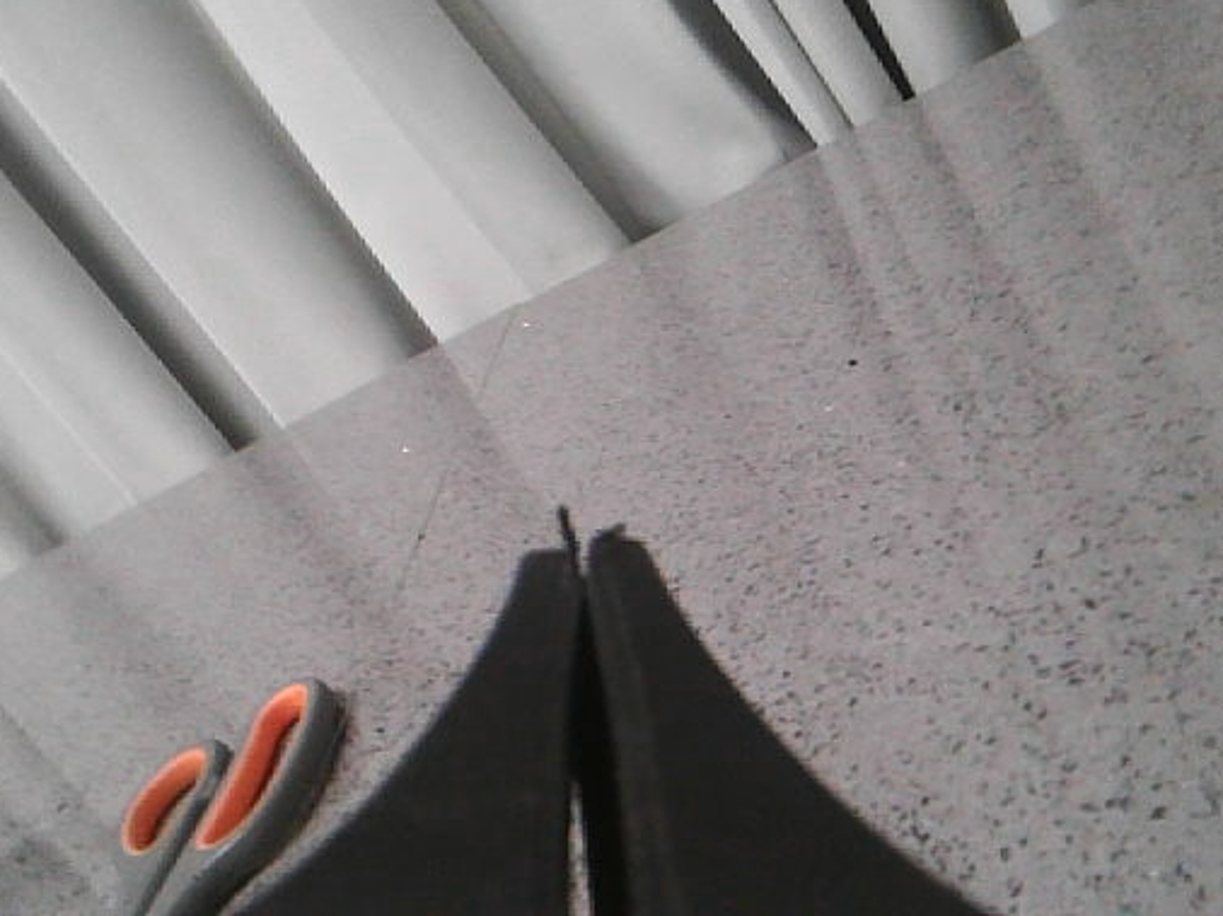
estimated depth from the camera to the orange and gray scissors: 0.342m
